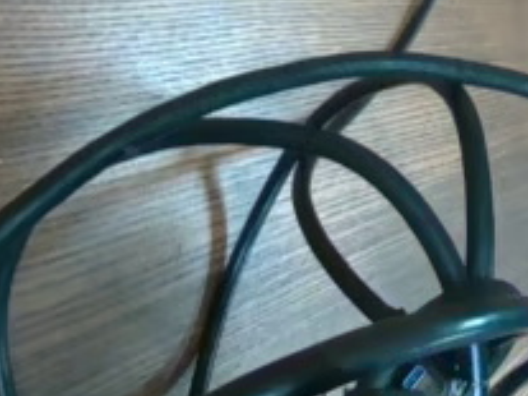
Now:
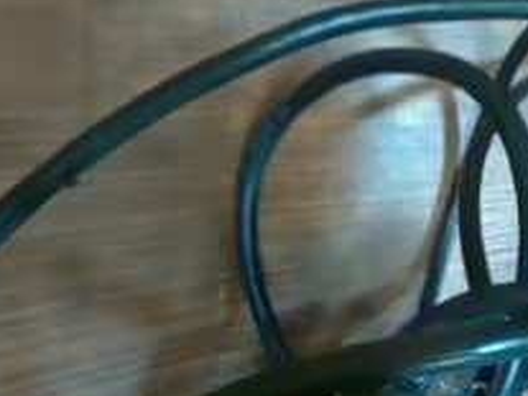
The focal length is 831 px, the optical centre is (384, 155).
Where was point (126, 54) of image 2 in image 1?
out of view
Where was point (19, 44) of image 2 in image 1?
out of view
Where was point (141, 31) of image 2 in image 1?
out of view
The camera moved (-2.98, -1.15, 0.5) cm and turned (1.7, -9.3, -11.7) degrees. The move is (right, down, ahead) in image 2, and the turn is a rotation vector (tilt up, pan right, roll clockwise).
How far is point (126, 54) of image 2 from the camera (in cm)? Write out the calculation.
Same point in image 1: out of view, so can't triangulate
Depth by eye ≈ 17.8 cm
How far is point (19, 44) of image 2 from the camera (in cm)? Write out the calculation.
Same point in image 1: out of view, so can't triangulate
Depth by eye ≈ 16.1 cm
